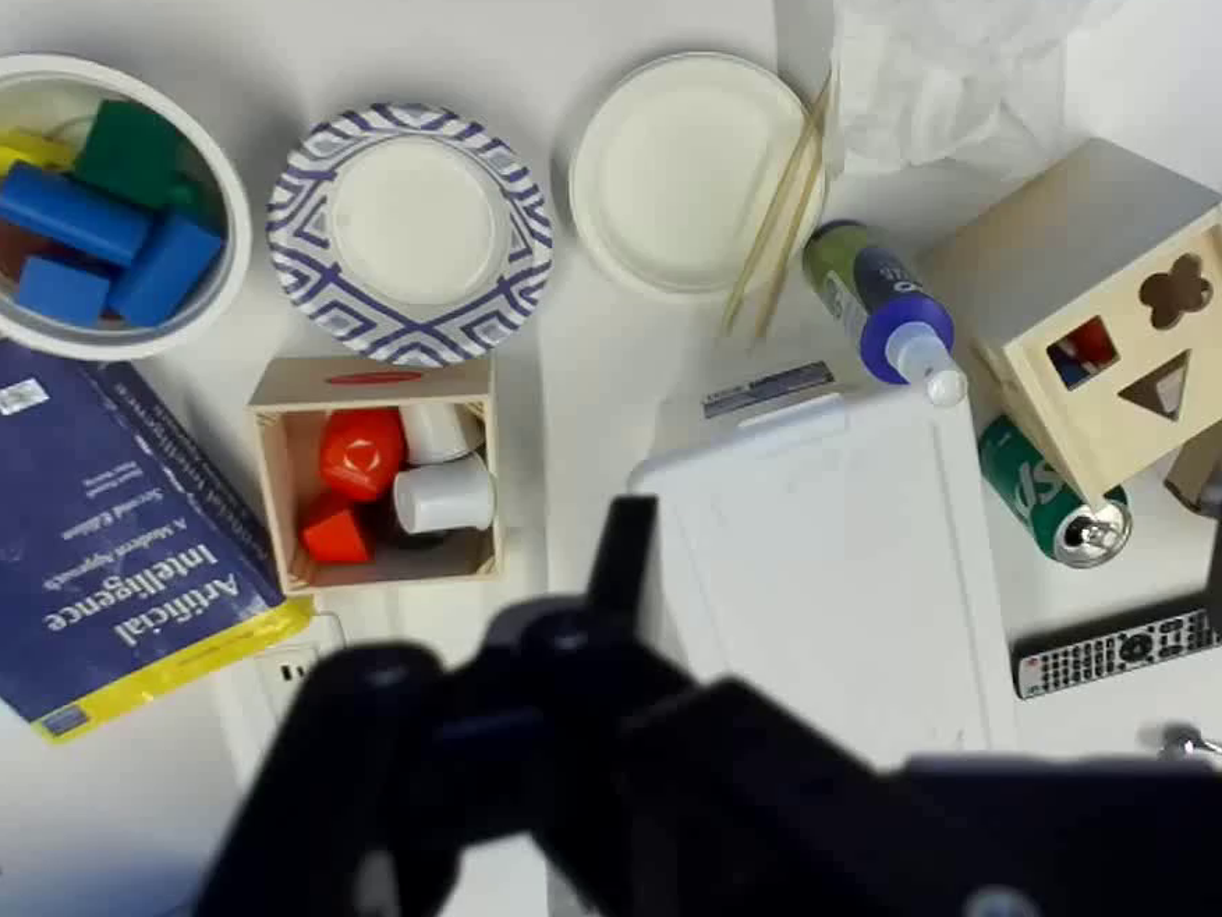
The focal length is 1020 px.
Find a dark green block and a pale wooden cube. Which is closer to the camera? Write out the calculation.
Dark green block: at (126, 153), depth ≈ 50.5 cm
Pale wooden cube: at (1088, 255), depth ≈ 56.7 cm
Comparison: 50.5 < 56.7
Closer: dark green block
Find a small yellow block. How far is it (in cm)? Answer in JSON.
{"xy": [24, 153], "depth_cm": 52.8}
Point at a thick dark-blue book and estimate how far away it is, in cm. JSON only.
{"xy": [52, 512], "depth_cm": 59.5}
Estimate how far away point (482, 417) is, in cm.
64.8
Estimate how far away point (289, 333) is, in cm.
62.5
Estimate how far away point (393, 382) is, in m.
0.610
